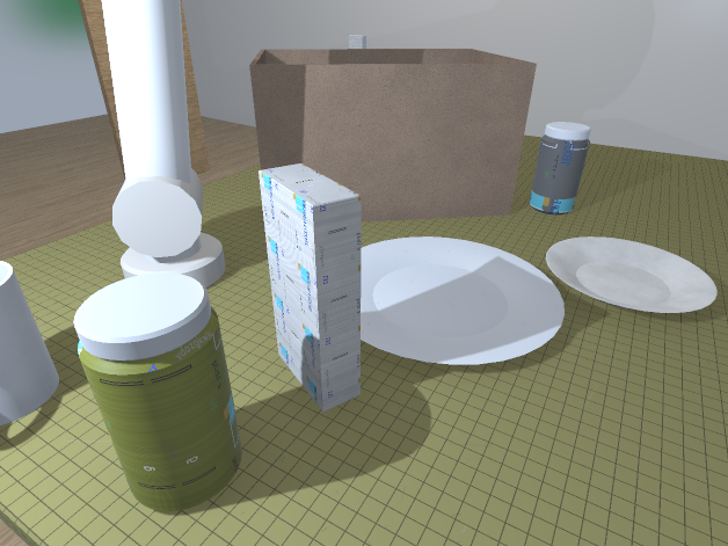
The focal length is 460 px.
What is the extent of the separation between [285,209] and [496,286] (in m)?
0.305

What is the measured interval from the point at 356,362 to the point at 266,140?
0.381 metres

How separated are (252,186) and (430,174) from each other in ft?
1.127

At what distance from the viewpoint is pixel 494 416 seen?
0.369m

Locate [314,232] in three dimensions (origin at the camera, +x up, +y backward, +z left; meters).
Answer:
(0.026, -0.292, 0.031)

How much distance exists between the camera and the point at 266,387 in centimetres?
39.5

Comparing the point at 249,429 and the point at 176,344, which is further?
the point at 249,429

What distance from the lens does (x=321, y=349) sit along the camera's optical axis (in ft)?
1.114

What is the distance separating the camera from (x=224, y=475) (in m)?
0.302

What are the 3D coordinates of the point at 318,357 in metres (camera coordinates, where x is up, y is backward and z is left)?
(-0.064, -0.346, 0.034)

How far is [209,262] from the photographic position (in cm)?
52.3

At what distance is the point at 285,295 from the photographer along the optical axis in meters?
0.369

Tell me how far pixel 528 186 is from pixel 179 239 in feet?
2.070

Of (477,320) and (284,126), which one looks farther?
(284,126)

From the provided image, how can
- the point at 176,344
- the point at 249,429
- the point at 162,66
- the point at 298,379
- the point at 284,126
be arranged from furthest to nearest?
1. the point at 284,126
2. the point at 162,66
3. the point at 298,379
4. the point at 249,429
5. the point at 176,344

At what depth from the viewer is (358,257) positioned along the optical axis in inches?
12.68

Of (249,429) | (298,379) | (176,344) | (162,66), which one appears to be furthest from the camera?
(162,66)

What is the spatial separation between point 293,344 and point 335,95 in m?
0.369

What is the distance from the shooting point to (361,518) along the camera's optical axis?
0.965ft

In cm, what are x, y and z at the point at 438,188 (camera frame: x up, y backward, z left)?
(12.7, -69.4, -11.3)

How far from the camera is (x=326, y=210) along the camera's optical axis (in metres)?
0.290

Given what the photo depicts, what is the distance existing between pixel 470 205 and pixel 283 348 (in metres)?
0.420

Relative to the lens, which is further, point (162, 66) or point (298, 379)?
point (162, 66)
